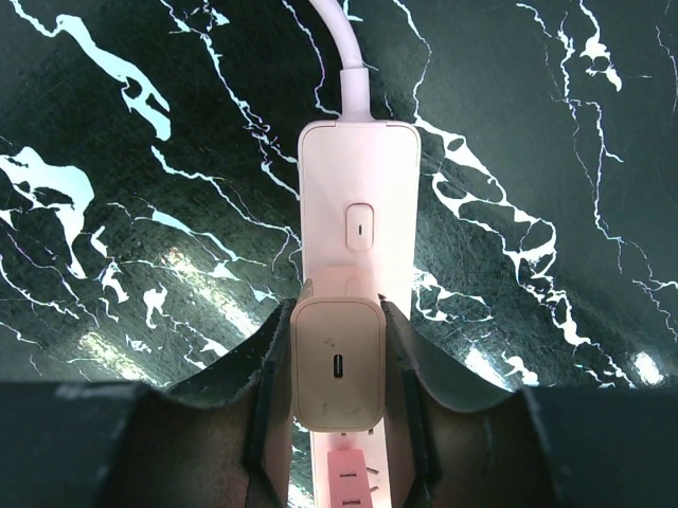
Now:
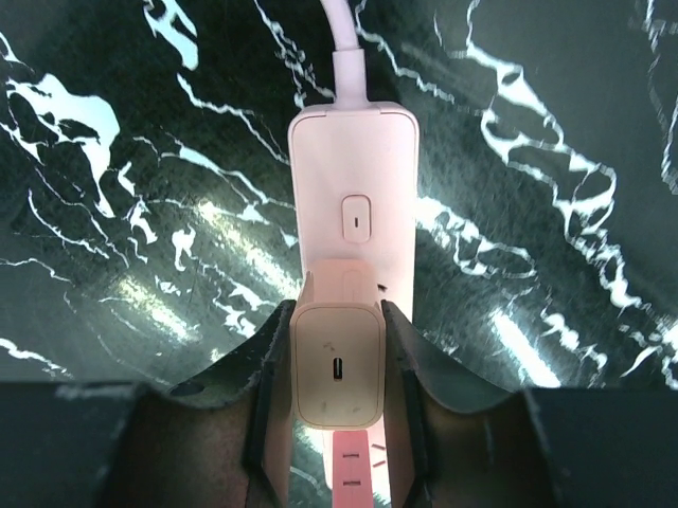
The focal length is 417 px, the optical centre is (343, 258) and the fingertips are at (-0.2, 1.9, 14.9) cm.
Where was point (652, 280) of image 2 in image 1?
[598, 319]
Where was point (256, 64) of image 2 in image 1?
[226, 135]
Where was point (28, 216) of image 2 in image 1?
out of view
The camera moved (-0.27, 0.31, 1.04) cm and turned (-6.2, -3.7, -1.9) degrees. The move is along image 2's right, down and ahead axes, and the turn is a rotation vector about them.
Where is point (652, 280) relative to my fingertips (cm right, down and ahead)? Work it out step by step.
Same point in image 1: (598, 319)
Lens distortion: small
Without the rotation = (598, 319) rotated by (6.2, 3.7, 1.9) degrees = (632, 284)
Parallax in x = 632 - 652 = -20 px
Pixels from centre = 632 - 343 = 289 px
Depth = (focal length × move right - pixels from centre × move ahead) / parallax = (417 × (-0.27) - 289 × 1.04) / (-20) = (-112.59 - 300.56) / (-20) = -413.15 / (-20) = 20.7 cm
Right of the camera ≈ 15.6 cm
Down from the camera ≈ 1.1 cm
From the fingertips = (right, down, depth) - fingertips = (15.6, 1.1, 20.7) - (-0.2, 1.9, 14.9) = (15.8, -0.8, 5.8) cm
Would closing now pinch that exact spot? no
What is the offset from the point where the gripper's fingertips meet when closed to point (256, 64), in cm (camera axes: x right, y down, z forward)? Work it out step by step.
Same point in image 1: (226, 135)
Lens distortion: small, but the shift is too small to rely on once the turn is undone
Depth ≈ 15.1 cm
Right of the camera = (x - centre x) × depth / focal length = (256 - 343) × 15.1 / 417 = -3.2 cm
Down from the camera = (y - centre y) × depth / focal length = (64 - 258) × 15.1 / 417 = -7.0 cm
From the fingertips = (right, down, depth) - fingertips = (-3.2, -7.0, 15.1) - (-0.2, 1.9, 14.9) = (-3.0, -8.9, 0.2) cm
Would closing now pinch that exact spot? no
